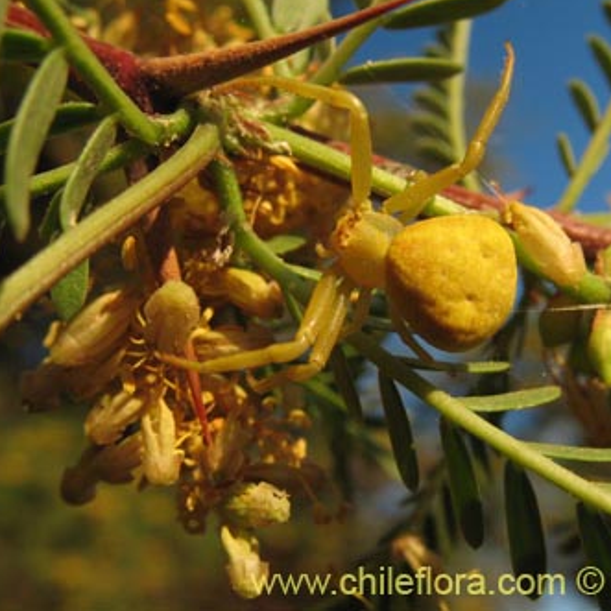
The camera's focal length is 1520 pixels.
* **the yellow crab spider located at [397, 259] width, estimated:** 1.6cm
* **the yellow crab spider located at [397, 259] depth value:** 6.9cm
